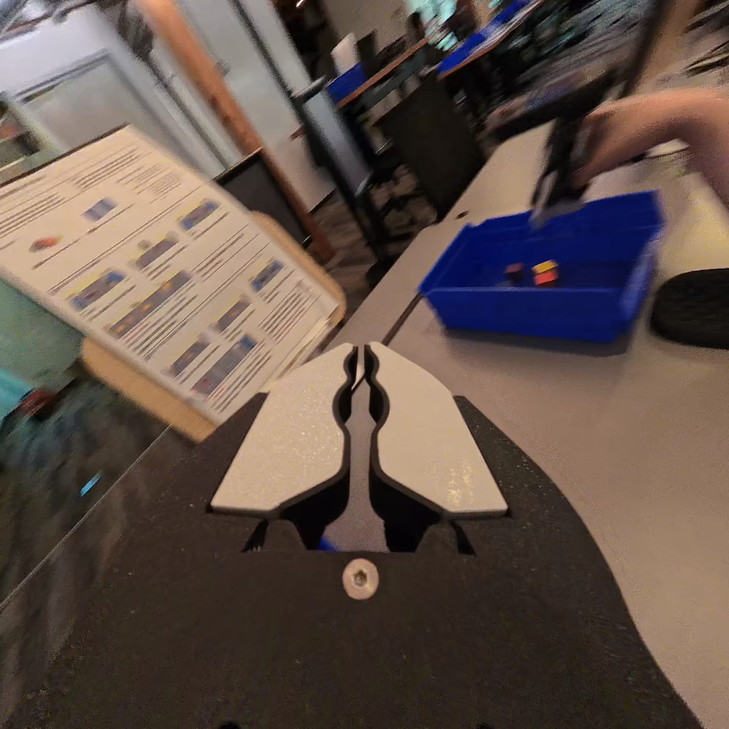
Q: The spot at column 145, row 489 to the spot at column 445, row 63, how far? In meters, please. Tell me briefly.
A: 5.0m or so.
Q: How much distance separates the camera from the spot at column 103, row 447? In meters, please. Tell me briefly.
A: 3.0m or so.
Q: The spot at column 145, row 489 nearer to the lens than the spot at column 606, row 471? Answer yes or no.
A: no
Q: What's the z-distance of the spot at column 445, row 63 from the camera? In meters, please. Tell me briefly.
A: Close to 3.4m.
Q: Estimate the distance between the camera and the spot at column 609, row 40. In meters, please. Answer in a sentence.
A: It's roughly 3.5m from the lens.
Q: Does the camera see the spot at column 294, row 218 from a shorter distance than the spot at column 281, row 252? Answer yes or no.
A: no
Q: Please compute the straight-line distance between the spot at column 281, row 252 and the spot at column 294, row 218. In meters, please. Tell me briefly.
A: 0.6m
